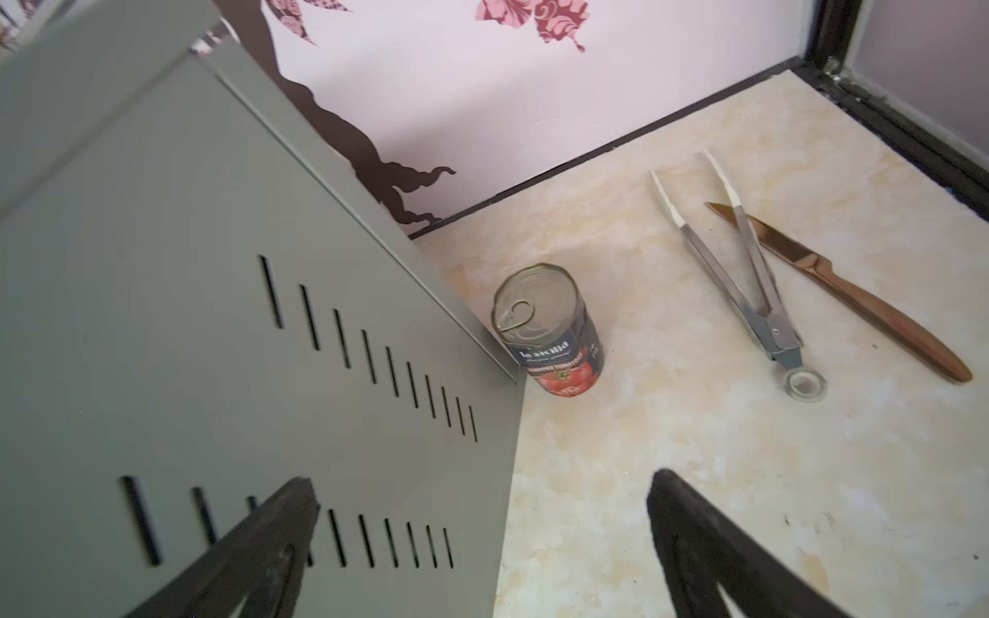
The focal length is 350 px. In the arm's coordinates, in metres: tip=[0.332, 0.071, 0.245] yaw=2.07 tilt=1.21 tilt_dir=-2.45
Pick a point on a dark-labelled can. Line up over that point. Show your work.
Dark-labelled can: pixel (557, 343)
Spot straight below the gripper: (624, 558)
Gap right in the picture: about 0.000 m
Gap up in the picture: about 0.117 m
Picture right, in the arm's axes = (cos(yaw), sin(yaw)) = (cos(2.07), sin(2.07)) = (-0.479, 0.878)
Picture up, in the arm's axes = (-sin(yaw), cos(yaw)) = (-0.878, -0.479)
Move = gap right * picture right + gap up * picture up = 0.000 * (-0.479, 0.878) + 0.117 * (-0.878, -0.479) = (-0.103, -0.056) m
Goal = tip + move = (0.332, 0.071) + (-0.103, -0.056) = (0.229, 0.015) m
Distance to move = sqrt((-0.103)^2 + (-0.056)^2) = 0.117 m
Lined up before moving (within 0.02 m)? 0.117 >= 0.02, so no
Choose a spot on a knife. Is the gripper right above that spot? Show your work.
Knife: pixel (867, 309)
Spot straight below the gripper: (624, 558)
Gap right in the picture: about 0.215 m
Gap up in the picture: about 0.132 m
Picture right, in the arm's axes = (cos(yaw), sin(yaw)) = (cos(2.07), sin(2.07)) = (-0.479, 0.878)
Picture up, in the arm's axes = (-sin(yaw), cos(yaw)) = (-0.878, -0.479)
Move = gap right * picture right + gap up * picture up = 0.215 * (-0.479, 0.878) + 0.132 * (-0.878, -0.479) = (-0.219, 0.126) m
Goal = tip + move = (0.332, 0.071) + (-0.219, 0.126) = (0.113, 0.197) m
Distance to move = sqrt((-0.219)^2 + 0.126^2) = 0.253 m
Lined up (within 0.02 m)? 0.253 >= 0.02, so no
